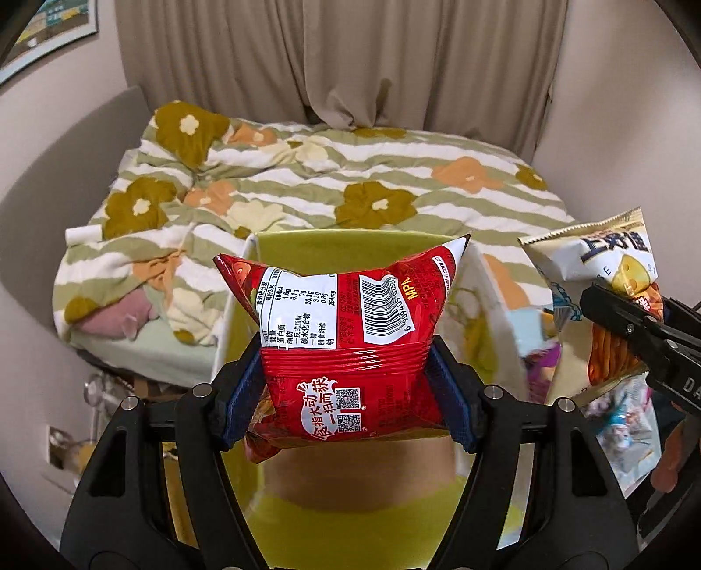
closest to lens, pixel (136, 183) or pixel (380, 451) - pixel (380, 451)
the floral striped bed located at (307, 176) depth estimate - 809 mm
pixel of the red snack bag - (346, 333)
